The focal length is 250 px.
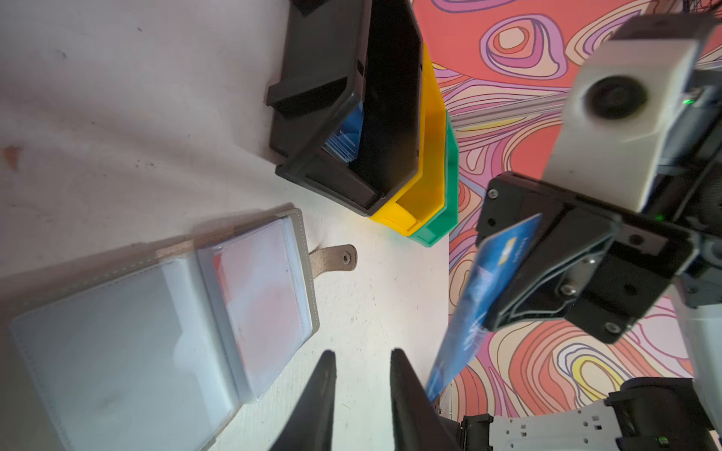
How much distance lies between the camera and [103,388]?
4.20 inches

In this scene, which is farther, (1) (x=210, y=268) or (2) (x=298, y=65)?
(2) (x=298, y=65)

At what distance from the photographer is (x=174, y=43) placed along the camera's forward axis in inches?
5.15

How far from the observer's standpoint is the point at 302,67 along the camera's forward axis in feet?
0.584

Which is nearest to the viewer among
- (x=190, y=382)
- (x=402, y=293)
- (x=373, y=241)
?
(x=190, y=382)

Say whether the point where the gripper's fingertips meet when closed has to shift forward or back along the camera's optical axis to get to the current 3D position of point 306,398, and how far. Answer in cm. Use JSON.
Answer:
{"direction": "back", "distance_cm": 2.5}

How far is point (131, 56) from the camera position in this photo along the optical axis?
11.5 centimetres

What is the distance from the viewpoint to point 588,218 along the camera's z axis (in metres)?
0.136

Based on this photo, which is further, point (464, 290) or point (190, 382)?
point (190, 382)

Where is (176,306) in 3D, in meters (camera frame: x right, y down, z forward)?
(-0.097, 0.041, 0.131)

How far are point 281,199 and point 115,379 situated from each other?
0.414ft

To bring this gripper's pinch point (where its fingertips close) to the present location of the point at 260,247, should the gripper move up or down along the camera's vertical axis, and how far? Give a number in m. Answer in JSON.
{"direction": "up", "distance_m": 0.036}

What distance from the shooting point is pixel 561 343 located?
664mm

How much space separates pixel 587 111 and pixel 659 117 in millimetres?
23

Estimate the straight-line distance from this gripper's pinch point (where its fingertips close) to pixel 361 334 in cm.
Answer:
22.0

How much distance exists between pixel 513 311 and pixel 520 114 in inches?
34.02

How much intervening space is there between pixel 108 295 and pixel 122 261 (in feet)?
0.046

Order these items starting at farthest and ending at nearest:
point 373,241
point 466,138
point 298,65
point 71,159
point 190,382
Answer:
point 466,138
point 373,241
point 298,65
point 190,382
point 71,159

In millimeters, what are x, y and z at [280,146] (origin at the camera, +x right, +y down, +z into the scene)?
(-58, -50, 178)

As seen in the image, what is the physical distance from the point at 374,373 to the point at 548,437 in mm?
263

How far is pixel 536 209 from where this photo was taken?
0.487 feet

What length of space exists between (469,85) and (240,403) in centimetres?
83.1

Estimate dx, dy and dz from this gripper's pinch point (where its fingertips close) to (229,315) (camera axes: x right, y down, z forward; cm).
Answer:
(-7.5, -0.1, 4.9)

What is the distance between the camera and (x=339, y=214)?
265 mm

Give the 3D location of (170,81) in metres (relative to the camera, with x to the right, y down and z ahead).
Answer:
(-0.099, -0.068, 0.129)

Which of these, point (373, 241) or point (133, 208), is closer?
point (133, 208)

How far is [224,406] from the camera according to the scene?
0.154 m
